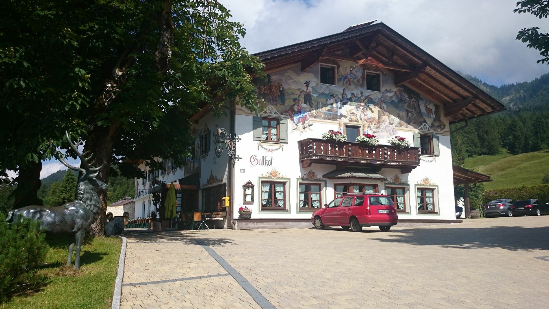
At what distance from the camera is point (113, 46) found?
1373cm

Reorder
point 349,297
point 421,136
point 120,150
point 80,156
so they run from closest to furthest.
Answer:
point 349,297 → point 80,156 → point 120,150 → point 421,136

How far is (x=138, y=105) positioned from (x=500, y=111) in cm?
2394

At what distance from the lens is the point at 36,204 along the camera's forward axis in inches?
549

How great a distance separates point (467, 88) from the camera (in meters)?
25.3

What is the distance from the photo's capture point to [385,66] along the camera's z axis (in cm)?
2397

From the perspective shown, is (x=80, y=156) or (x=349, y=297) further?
(x=80, y=156)

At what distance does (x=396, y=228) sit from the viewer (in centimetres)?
2201

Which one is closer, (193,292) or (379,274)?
(193,292)

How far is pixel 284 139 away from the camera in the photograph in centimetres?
2203

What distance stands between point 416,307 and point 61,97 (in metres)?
9.51

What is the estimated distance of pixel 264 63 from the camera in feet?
69.2

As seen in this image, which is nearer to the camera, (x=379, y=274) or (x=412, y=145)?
(x=379, y=274)

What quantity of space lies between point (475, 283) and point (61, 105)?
9.96 metres

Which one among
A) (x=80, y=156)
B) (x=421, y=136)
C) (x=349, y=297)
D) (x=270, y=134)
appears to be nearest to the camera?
(x=349, y=297)

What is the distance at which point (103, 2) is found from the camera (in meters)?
10.6

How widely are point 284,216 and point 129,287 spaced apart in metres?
14.9

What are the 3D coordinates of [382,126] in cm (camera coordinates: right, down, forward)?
(602, -156, 2465)

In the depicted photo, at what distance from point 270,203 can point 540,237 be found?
37.2 feet

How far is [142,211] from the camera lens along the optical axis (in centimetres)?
4111

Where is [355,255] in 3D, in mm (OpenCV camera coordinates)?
(1936, 2399, 10519)

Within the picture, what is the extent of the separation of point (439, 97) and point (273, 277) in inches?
865

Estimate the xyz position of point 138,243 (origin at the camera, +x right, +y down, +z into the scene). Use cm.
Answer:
(-370, 242, 1205)
